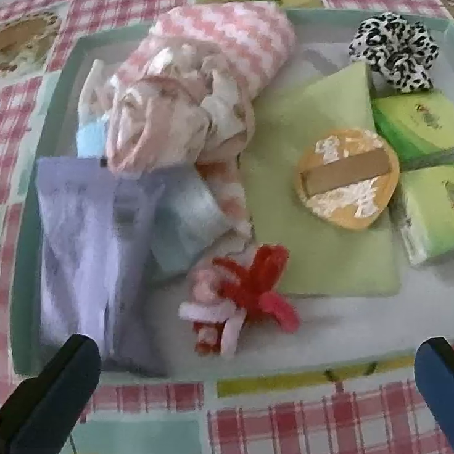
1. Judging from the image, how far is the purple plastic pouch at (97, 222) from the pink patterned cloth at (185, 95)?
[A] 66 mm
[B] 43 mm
A
